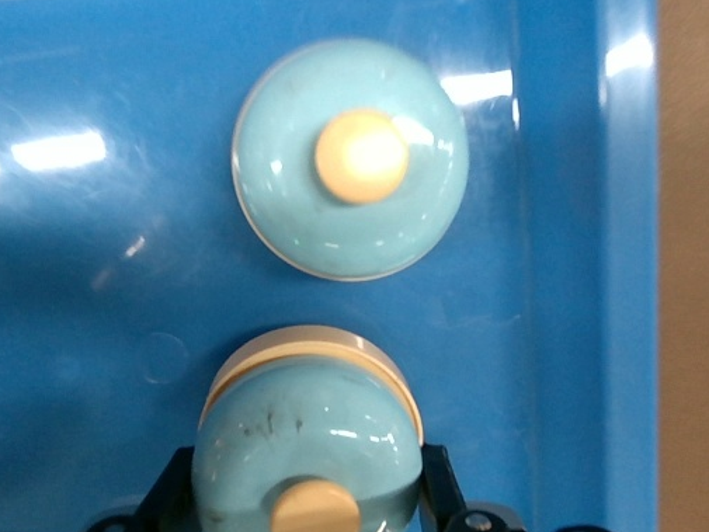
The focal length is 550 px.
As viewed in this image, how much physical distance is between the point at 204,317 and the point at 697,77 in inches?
6.47

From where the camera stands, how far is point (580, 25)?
0.132m

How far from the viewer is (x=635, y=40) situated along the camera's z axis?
0.421 ft

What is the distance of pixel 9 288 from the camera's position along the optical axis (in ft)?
0.520

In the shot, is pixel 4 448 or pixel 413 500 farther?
pixel 4 448

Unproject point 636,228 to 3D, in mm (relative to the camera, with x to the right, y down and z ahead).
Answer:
(71, -9, 136)

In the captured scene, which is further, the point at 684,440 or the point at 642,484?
the point at 684,440

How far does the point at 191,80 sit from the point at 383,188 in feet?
0.235

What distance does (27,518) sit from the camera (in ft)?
0.563

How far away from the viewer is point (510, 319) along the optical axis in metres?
0.169

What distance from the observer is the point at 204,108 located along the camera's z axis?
153 mm

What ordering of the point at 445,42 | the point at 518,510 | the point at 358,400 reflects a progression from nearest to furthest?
the point at 358,400 → the point at 445,42 → the point at 518,510

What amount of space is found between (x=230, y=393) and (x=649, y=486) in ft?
0.382

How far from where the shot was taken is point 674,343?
17.7cm

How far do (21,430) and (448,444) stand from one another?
135mm

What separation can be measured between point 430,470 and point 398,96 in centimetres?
9.2

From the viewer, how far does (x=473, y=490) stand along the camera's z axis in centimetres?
18.0

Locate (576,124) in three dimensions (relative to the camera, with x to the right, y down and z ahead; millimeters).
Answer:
(56, -36, 139)

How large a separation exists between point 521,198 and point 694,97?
0.200 ft

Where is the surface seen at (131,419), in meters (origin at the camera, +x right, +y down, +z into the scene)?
(-0.070, 0.048, 0.168)

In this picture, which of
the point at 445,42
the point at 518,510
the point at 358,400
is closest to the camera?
the point at 358,400

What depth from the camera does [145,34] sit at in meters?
0.149

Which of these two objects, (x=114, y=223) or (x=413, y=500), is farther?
(x=114, y=223)
